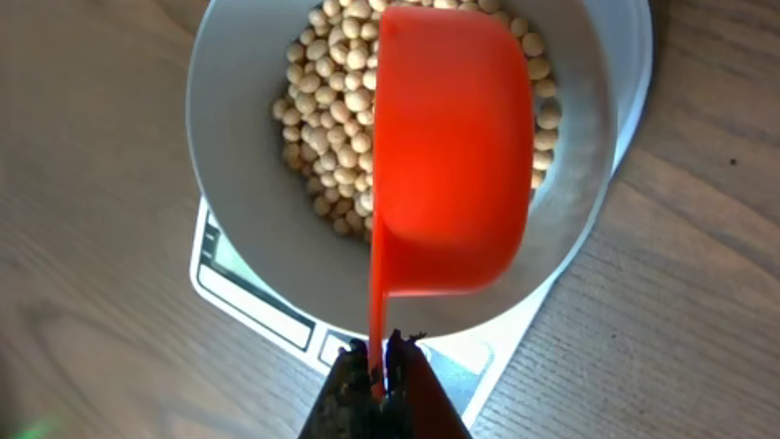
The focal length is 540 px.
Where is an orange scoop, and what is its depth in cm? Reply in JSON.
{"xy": [452, 149], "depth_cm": 10.1}
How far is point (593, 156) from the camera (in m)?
0.132
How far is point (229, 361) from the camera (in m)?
0.293
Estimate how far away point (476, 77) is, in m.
0.103
